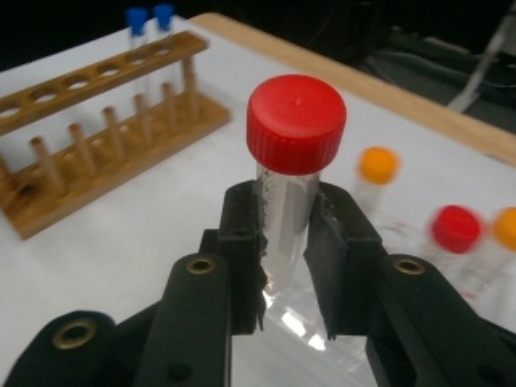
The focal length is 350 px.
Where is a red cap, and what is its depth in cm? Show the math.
Position in the image: (295, 105)
Opposite edges: (286, 173), (302, 76)
Span in pixels = √((302 - 286)² + (173 - 76)²) = 98 px
True span ≈ 1.7 cm
Distance = focal length · true span / span in pixels = 350 · 1.7 / 98 = 6.1 cm
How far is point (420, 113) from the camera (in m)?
0.470
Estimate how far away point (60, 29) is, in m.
0.904
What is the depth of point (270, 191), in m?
0.079
